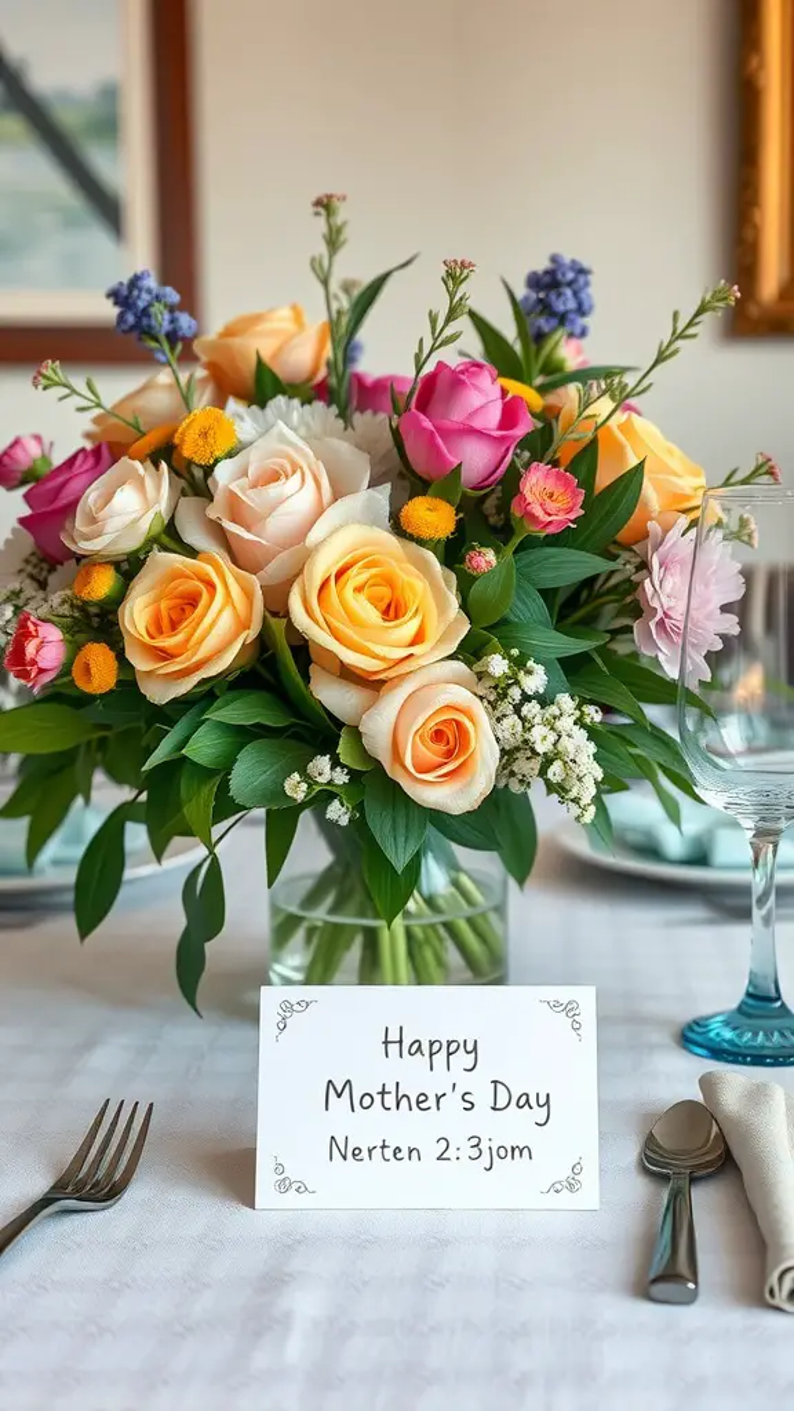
[INFO] physically larger of the white card near [429, 1098], the peach rose near [279, 505]: The white card
[INFO] longest extent of the pink carnation near [676, 593]: 69 mm
[INFO] distance from the blue glass stem near [762, 928] to the glass vase near [357, 933]: 176 mm
[INFO] the blue glass stem near [762, 928] longest visible dimension: 79 mm
[INFO] the white card near [429, 1098] distance from viewpoint: 853 mm
